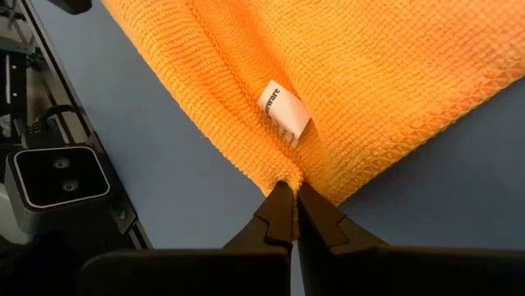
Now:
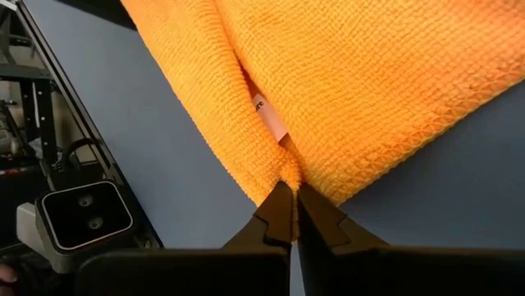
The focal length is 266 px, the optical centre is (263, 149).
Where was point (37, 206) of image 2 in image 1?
[8, 162]
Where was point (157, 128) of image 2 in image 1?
[145, 96]
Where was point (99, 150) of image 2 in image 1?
[80, 118]
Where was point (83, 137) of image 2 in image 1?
[63, 103]
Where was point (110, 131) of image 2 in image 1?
[93, 98]
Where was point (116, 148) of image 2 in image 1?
[97, 116]
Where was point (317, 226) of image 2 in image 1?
on the gripper
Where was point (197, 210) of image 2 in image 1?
[178, 180]
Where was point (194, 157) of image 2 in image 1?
[180, 126]
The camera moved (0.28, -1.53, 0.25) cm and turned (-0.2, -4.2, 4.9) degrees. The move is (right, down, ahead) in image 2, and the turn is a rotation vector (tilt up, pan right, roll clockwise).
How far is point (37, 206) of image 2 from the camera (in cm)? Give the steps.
Match in image 1: (8, 162)
Lens distortion: small
Without the rotation = (8, 162) rotated by (0.2, 4.2, -4.9) degrees = (45, 180)
Shift in y = 180 - 206 = -26 px
Pixels from centre = 180 - 149 = 31 px
Depth = (focal length · move down - pixels from centre · move ahead) / shift = (266 · (-1.53) - 31 · 0.25) / (-26) = (-406.98 - 7.75) / (-26) = -414.73 / (-26) = 16.0 cm
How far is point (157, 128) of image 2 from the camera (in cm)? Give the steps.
Match in image 1: (145, 96)
Lens distortion: small
Without the rotation = (145, 96) rotated by (0.2, 4.2, -4.9) degrees = (164, 106)
Shift in y = 106 - 128 = -22 px
Pixels from centre = 106 - 149 = -43 px
Depth = (focal length · move down - pixels from centre · move ahead) / shift = (266 · (-1.53) - (-43) · 0.25) / (-22) = (-406.98 - (-10.75)) / (-22) = -396.23 / (-22) = 18.0 cm
